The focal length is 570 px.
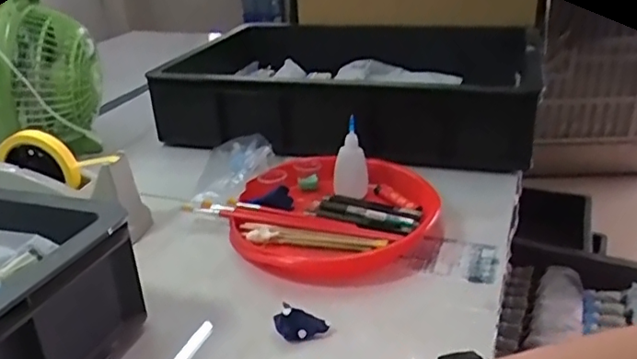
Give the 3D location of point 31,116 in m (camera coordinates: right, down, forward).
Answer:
(-0.458, -0.101, 0.917)

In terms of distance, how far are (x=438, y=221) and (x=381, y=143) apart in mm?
251

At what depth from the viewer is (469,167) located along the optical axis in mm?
825

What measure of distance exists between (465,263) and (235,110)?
426 mm

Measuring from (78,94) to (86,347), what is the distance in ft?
1.625

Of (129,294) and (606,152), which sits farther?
(606,152)

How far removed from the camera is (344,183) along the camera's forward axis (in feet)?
2.490

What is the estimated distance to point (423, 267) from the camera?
23.91 inches

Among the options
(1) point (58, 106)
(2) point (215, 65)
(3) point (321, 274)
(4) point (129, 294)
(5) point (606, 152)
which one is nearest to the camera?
(4) point (129, 294)

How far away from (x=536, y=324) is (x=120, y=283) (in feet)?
1.789

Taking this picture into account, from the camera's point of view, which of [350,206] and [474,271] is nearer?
[474,271]

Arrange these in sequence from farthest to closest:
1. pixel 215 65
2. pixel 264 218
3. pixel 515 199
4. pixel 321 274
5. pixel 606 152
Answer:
1. pixel 606 152
2. pixel 215 65
3. pixel 515 199
4. pixel 264 218
5. pixel 321 274

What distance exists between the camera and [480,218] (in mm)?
706

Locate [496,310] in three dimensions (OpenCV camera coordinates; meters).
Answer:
(0.172, 0.126, 0.554)

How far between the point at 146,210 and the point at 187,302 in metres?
0.194

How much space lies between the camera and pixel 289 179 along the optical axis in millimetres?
745

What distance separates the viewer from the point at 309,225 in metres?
0.663

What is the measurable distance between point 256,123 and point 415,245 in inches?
13.21

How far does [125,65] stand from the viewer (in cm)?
212.1

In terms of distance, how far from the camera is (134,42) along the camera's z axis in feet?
6.847

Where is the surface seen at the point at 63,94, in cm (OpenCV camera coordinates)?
(-37.5, -12.5, 84.2)

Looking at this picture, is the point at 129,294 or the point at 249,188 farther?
the point at 249,188

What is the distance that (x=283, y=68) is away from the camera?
1.193 meters
